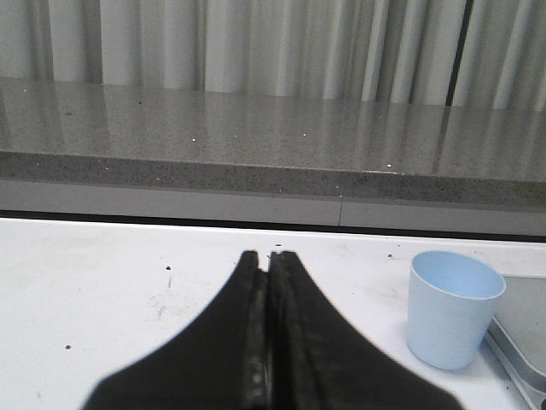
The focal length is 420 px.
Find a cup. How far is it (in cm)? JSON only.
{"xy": [452, 308], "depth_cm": 33.7}
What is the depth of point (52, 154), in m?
0.556
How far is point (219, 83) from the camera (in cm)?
104.9
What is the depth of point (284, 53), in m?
0.984
